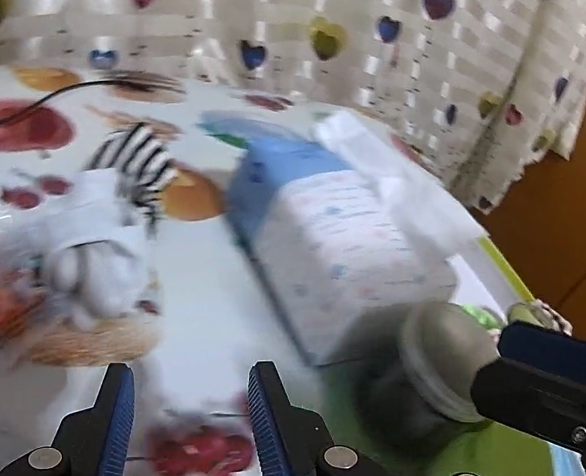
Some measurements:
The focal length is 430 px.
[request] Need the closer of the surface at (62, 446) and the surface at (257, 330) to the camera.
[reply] surface at (62, 446)
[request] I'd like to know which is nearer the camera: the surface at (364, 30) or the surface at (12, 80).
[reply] surface at (12, 80)
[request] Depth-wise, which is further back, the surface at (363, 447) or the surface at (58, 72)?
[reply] surface at (58, 72)
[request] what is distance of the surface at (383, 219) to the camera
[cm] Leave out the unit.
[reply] 23.9
